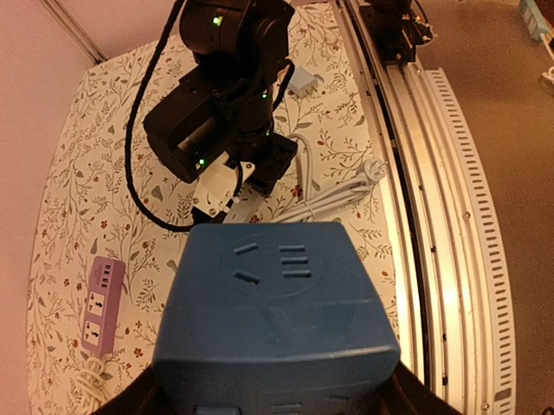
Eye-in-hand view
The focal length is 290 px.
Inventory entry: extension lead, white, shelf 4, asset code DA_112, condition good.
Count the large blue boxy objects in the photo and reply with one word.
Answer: One
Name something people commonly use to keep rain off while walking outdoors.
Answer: An umbrella
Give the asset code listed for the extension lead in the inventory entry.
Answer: The asset code listed for the extension lead is DA_112.
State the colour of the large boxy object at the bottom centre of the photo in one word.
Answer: Blue
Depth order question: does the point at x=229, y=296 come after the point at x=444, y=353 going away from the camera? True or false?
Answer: false
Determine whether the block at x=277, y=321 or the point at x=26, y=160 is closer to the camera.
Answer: the block at x=277, y=321
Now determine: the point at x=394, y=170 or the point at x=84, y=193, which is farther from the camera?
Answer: the point at x=84, y=193
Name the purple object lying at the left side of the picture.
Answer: A power strip
